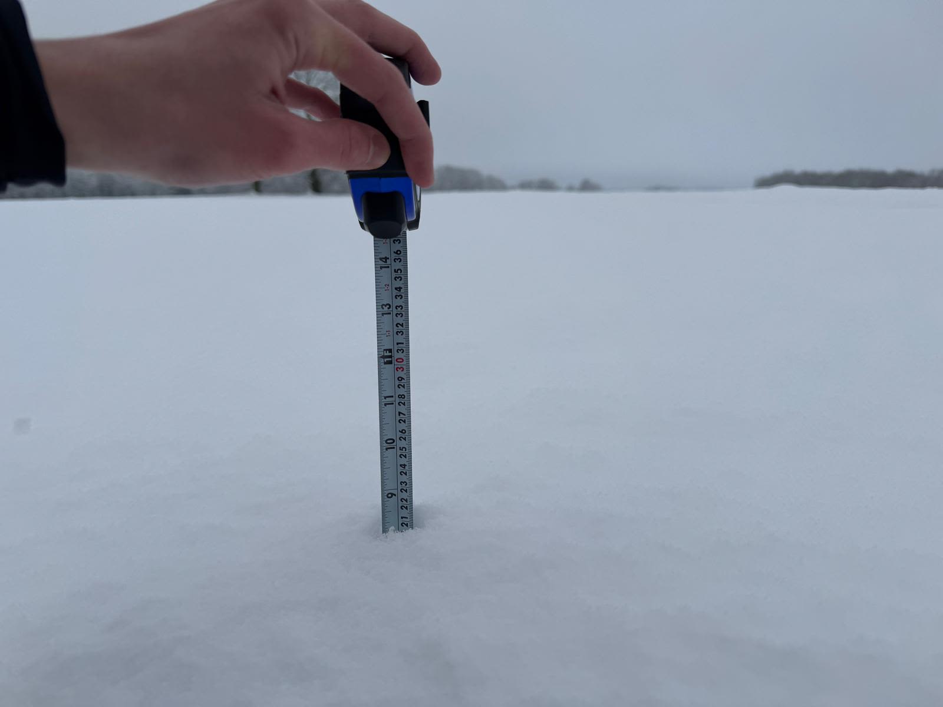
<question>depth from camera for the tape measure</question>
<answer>34 centimetres</answer>
